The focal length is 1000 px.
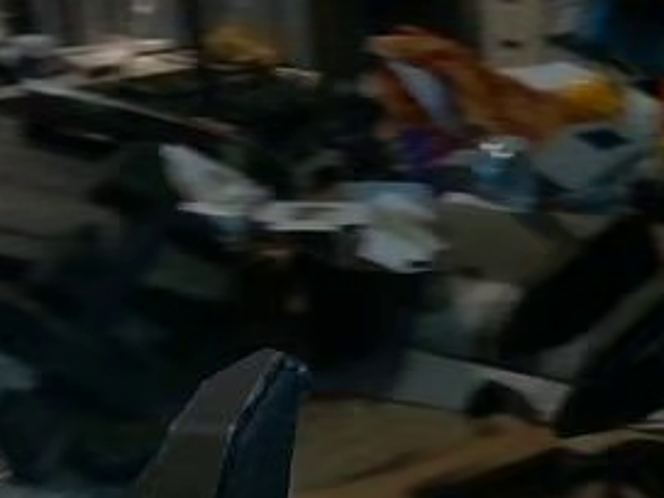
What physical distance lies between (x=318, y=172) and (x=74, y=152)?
14.4 cm

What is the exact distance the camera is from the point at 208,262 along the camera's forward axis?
0.478 metres

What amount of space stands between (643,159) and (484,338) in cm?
27.5

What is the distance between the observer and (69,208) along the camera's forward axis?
0.489 m

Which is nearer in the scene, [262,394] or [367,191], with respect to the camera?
[262,394]

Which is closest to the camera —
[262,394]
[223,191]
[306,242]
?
[262,394]

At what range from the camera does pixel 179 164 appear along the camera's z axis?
537 millimetres

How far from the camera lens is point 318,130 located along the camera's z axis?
68.3 cm

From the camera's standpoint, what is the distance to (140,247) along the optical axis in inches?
15.85

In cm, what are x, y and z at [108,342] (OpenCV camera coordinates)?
(-8.4, 3.6, 38.4)

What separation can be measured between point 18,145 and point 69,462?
25.7cm

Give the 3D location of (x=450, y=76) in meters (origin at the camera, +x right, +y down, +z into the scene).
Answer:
(0.084, -0.122, 0.698)

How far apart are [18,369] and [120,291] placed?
47 millimetres

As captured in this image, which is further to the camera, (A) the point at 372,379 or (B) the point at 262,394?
(A) the point at 372,379

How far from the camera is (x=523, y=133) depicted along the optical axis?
713mm

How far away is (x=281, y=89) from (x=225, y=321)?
281mm

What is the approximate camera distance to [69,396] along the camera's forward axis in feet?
1.185

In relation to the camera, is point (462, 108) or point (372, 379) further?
point (462, 108)

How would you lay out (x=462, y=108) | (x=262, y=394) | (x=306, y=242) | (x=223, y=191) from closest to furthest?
1. (x=262, y=394)
2. (x=306, y=242)
3. (x=223, y=191)
4. (x=462, y=108)

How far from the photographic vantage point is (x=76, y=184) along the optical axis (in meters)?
0.524

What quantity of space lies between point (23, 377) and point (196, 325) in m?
0.087

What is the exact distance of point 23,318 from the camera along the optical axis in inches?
13.96

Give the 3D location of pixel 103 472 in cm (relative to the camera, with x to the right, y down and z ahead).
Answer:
(-8.1, 8.0, 36.2)
